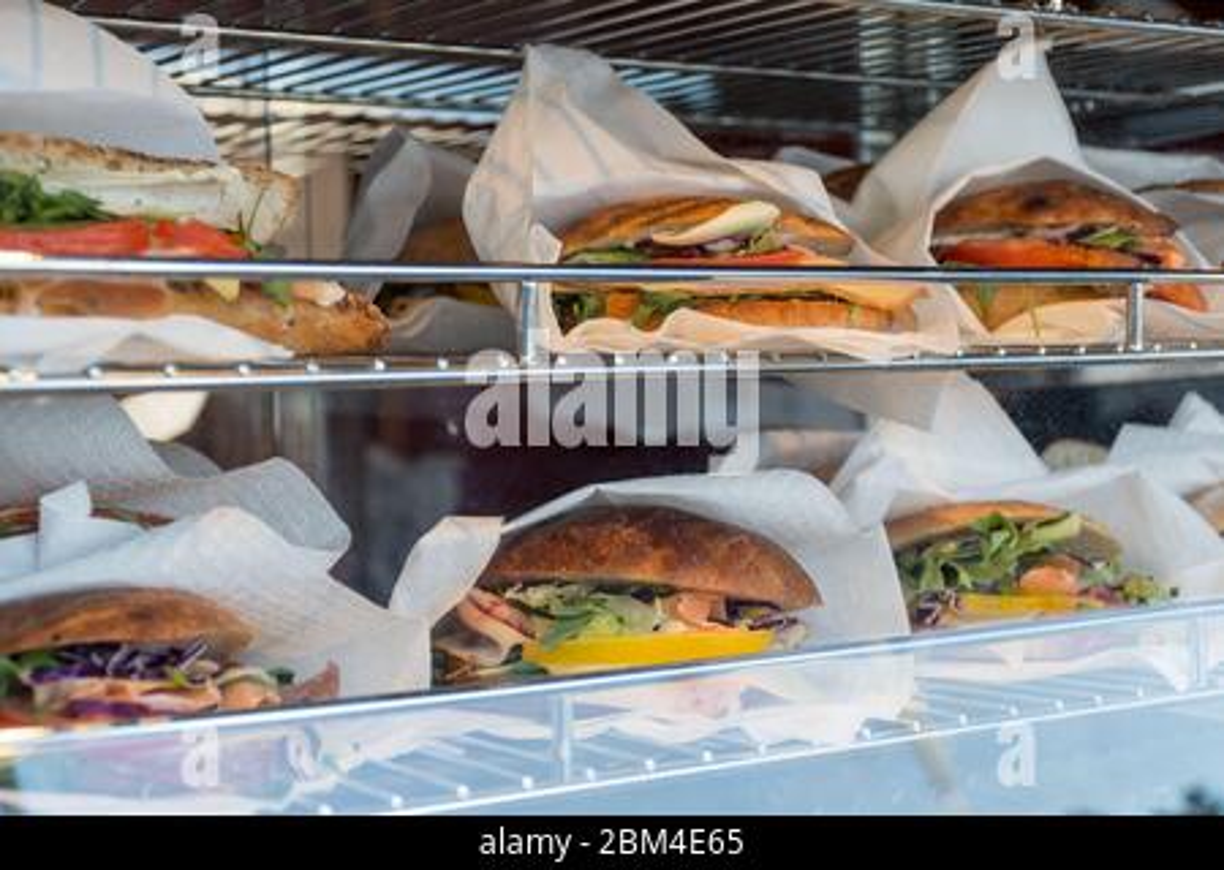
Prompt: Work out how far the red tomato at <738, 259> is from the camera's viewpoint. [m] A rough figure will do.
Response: 1.21

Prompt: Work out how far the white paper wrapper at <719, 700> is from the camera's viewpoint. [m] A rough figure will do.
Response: 1.12

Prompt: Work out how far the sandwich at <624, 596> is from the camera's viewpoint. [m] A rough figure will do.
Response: 1.19

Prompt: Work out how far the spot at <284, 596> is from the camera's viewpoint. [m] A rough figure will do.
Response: 1.12

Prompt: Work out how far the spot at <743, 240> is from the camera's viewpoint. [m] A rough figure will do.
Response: 1.22

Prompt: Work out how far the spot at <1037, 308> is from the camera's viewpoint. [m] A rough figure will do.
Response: 1.30

